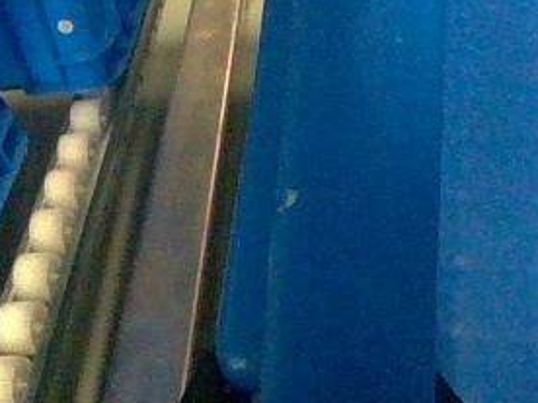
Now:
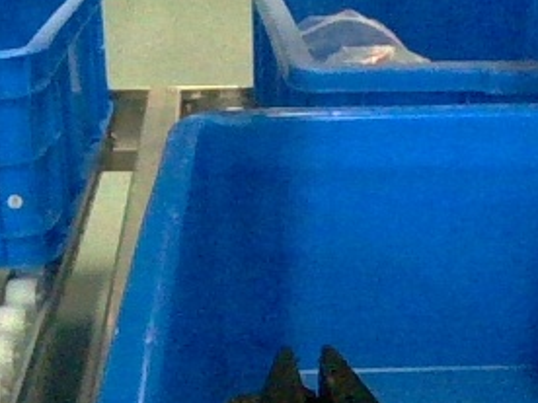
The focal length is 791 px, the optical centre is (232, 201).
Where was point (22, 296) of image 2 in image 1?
[85, 122]
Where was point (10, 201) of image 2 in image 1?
[60, 26]
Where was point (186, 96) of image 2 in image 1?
out of view
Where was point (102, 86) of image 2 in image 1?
out of view
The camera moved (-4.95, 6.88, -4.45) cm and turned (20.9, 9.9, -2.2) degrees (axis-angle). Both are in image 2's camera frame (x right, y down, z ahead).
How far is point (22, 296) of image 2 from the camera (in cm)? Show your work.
Match in image 1: (85, 122)
Lens distortion: small
Corrected for the turn = (85, 122) rotated by (-20.9, -9.9, 2.2) degrees = (-73, 411)
Shift in y = 411 - 296 = 115 px
Pixels from centre = 411 - 201 = 210 px
Depth = (focal length * move down - pixels from centre * move ahead) / shift = (791 * 6.88 - 210 * (-4.45)) / 115 = (5442.08 - (-934.5)) / 115 = 6376.58 / 115 = 55.4 cm
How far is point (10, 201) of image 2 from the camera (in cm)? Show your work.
Match in image 1: (60, 26)
Lens distortion: small
Corrected for the turn = (60, 26) rotated by (-20.9, -9.9, 2.2) degrees = (-86, 308)
Shift in y = 308 - 201 = 107 px
Pixels from centre = 308 - 201 = 107 px
Depth = (focal length * move down - pixels from centre * move ahead) / shift = (791 * 6.88 - 107 * (-4.45)) / 107 = (5442.08 - (-476.15)) / 107 = 5918.23 / 107 = 55.3 cm
